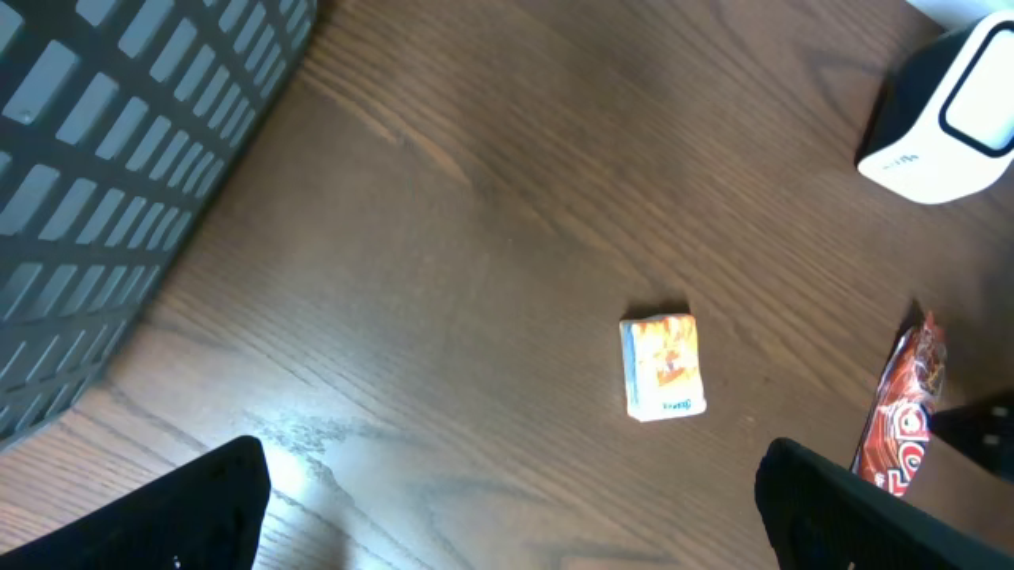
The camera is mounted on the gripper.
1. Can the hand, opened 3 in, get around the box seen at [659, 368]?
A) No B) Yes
B) Yes
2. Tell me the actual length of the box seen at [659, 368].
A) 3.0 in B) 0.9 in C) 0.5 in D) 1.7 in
A) 3.0 in
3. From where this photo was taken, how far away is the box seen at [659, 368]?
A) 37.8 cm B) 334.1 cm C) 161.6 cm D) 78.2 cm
A) 37.8 cm
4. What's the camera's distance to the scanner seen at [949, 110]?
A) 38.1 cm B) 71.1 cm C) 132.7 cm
A) 38.1 cm
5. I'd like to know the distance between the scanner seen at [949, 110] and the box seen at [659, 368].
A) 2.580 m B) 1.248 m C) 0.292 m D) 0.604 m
C) 0.292 m
